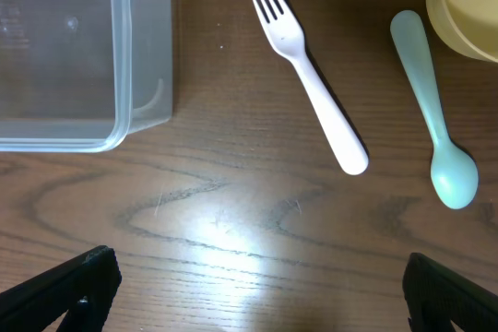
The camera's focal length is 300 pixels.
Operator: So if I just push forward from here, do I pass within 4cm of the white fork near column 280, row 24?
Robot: no
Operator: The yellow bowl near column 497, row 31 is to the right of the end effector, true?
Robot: yes
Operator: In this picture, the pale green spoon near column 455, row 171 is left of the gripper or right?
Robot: right
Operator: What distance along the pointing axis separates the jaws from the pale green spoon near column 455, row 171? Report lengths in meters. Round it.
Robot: 0.14m
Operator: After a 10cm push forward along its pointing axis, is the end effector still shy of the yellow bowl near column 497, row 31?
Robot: yes
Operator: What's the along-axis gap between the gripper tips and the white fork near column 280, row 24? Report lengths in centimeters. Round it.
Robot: 18cm
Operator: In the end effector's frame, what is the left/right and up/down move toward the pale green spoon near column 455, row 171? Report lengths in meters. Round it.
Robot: 0.15m right, 0.03m down
